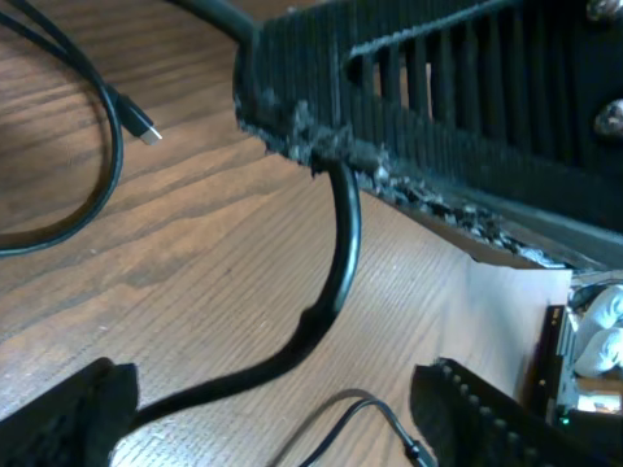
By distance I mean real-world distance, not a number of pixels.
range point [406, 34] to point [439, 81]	1.0 cm.
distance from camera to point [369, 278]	31.0 cm.
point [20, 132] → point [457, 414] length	17.2 cm.
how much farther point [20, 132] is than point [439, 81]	7.7 cm.
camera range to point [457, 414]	8.5 cm.
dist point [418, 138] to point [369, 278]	24.9 cm.
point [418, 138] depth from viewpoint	6.7 cm.
